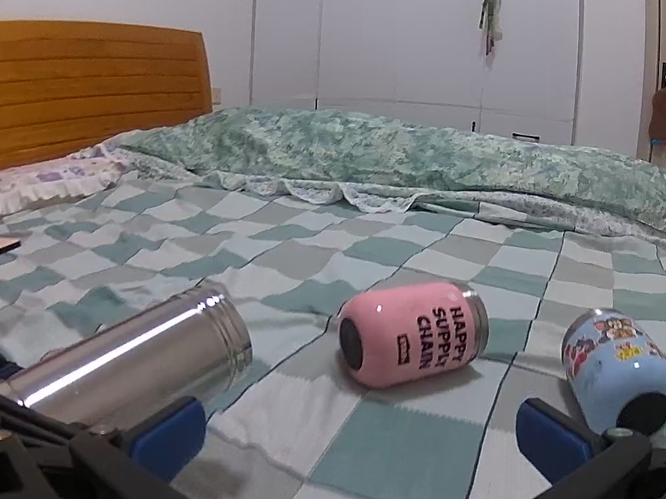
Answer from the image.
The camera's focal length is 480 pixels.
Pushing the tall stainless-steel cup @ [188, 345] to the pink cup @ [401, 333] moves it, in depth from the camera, farther
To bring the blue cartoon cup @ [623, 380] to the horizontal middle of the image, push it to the left.
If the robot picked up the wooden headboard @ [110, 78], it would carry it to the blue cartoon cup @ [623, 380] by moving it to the right in the frame.
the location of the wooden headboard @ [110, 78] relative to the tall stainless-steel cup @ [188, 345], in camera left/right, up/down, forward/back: 87.8 cm left, 83.8 cm up and 129.1 cm forward
